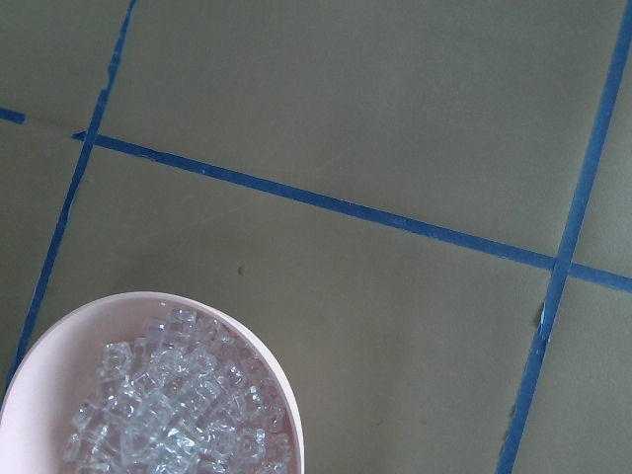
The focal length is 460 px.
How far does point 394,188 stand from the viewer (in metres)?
0.36

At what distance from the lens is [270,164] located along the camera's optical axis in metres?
0.38

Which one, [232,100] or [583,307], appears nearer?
[583,307]

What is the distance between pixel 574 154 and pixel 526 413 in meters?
0.19

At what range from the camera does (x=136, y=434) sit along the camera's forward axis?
1.072ft

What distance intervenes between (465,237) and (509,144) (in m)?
0.08

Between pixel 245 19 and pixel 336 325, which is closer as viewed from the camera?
pixel 336 325

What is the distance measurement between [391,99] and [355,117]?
31 mm

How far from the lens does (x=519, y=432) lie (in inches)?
13.04

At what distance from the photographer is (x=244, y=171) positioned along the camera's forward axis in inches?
15.07

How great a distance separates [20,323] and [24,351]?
2.5 centimetres

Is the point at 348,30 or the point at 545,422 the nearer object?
the point at 545,422

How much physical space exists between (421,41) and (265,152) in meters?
0.15

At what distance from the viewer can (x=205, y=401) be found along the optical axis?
1.064 feet

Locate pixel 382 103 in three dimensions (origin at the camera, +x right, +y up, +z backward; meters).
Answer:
(0.053, 0.107, -0.368)

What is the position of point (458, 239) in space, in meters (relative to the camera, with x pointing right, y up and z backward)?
(0.108, -0.003, -0.349)

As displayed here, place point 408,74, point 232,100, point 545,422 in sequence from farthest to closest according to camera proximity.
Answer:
1. point 232,100
2. point 408,74
3. point 545,422

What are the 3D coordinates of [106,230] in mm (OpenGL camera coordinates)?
(-185, 4, -399)

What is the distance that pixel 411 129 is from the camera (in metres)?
0.36

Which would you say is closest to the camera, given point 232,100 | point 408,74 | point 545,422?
point 545,422

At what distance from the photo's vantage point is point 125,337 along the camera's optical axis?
34.2 cm

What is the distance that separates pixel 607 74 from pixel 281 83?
0.25 m

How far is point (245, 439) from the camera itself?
319 mm
